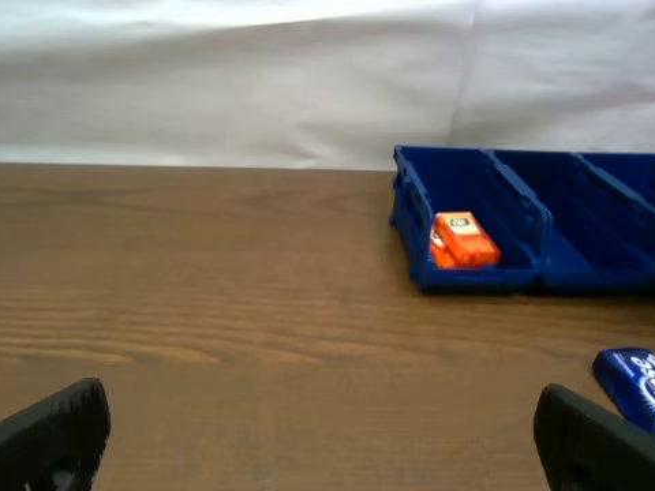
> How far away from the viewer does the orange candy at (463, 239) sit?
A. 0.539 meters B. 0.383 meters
B
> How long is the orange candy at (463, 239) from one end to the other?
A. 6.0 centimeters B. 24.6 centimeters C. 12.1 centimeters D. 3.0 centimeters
A
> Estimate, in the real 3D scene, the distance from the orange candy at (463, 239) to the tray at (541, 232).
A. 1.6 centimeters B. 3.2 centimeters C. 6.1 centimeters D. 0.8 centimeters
C
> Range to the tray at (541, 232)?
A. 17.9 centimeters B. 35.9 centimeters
B
